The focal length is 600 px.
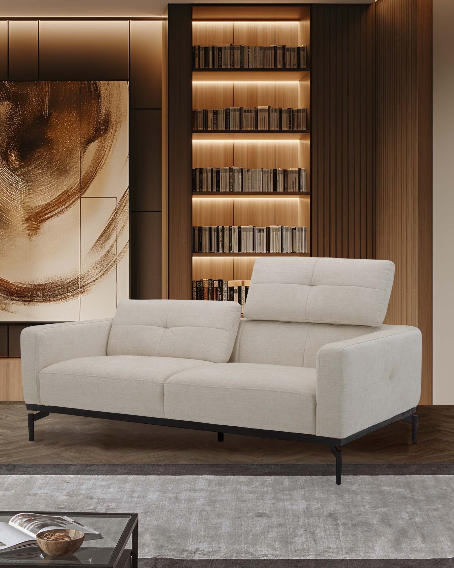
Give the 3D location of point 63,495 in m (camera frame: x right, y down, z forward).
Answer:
(-0.66, 0.85, 2.40)

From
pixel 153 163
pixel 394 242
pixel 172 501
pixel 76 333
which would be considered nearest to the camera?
pixel 172 501

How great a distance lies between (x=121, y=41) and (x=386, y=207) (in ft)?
9.00

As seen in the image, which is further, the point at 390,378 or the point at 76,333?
the point at 76,333

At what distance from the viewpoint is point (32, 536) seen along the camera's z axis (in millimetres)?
1333

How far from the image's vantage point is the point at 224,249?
494 centimetres

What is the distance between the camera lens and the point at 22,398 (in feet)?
16.8

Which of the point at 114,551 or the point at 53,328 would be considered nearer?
the point at 114,551

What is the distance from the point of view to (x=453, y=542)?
1963 millimetres

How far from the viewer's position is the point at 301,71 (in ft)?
15.9

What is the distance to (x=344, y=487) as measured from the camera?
2508 millimetres

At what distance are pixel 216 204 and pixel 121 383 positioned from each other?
2.53 meters

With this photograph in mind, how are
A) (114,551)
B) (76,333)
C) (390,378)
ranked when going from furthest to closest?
(76,333)
(390,378)
(114,551)

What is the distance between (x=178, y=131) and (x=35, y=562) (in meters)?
4.03

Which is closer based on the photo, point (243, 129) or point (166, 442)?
point (166, 442)

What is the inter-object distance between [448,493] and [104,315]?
11.4ft

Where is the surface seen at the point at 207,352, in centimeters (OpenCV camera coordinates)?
(-11, 38, 334)

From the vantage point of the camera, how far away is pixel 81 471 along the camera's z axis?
8.89ft

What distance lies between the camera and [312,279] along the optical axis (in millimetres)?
3309

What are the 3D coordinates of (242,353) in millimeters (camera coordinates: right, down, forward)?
(87, 403, 3449)

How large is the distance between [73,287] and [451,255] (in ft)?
10.1

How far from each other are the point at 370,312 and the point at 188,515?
1437 mm

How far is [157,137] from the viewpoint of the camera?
5293mm
